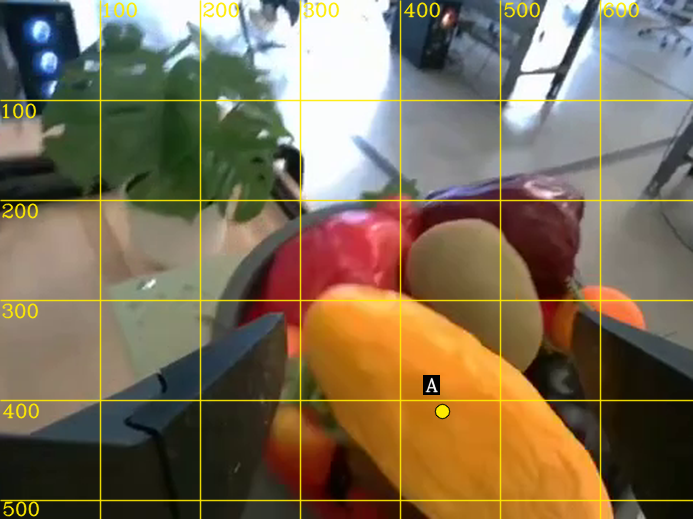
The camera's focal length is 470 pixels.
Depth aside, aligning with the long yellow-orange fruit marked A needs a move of 1 millimetre to the right and 25 millimetres down.
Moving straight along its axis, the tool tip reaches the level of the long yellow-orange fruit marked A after 5 millimetres.
